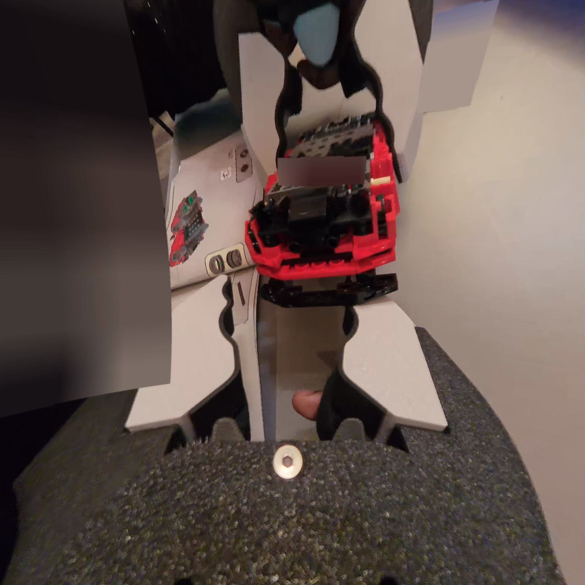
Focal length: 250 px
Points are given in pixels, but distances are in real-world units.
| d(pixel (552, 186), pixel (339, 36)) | 15.1 centimetres |
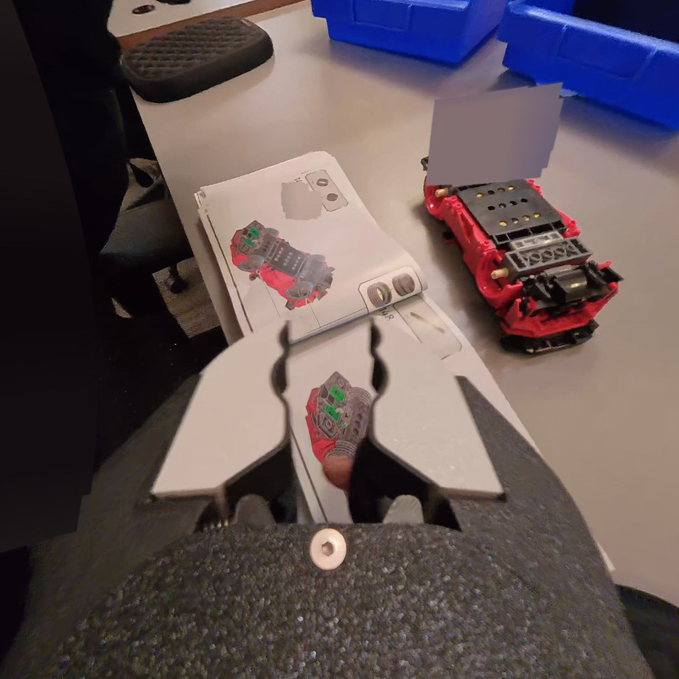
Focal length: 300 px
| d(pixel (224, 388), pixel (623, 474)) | 21.3 centimetres |
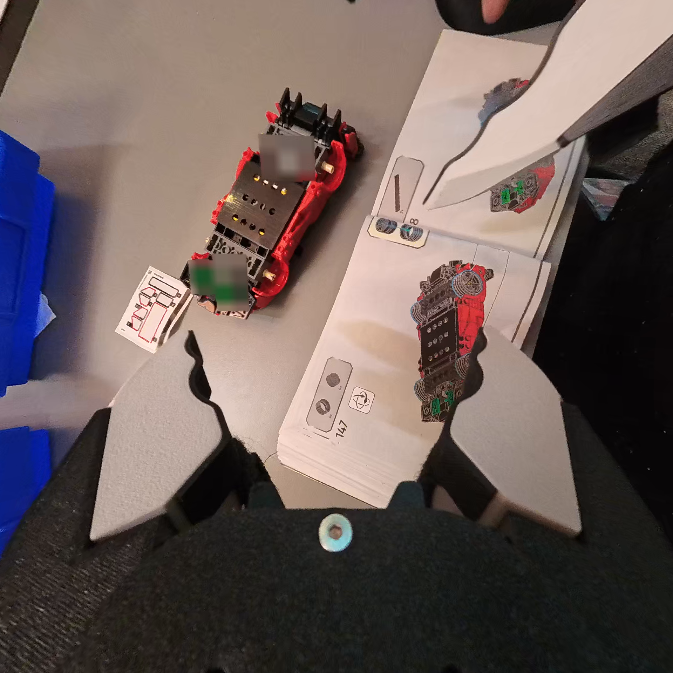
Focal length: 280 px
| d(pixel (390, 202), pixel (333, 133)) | 6.1 centimetres |
